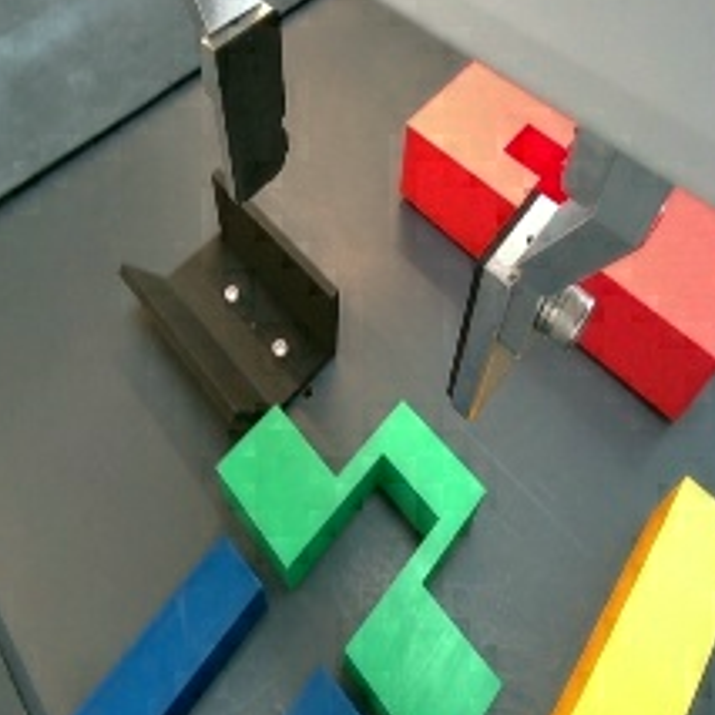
| point (652,605) depth estimate (centimeters) | 25.8 |
| more remote of point (468,360) and point (397,709) | point (397,709) |
| point (199,511) depth from viewpoint (centimeters) | 30.5 |
| point (176,52) z-depth (centimeters) | 47.7 |
| line length point (397,709) to point (176,52) (centimeters) | 45.0 |
| line length point (468,360) to point (199,511) (centimeters) | 22.0 |
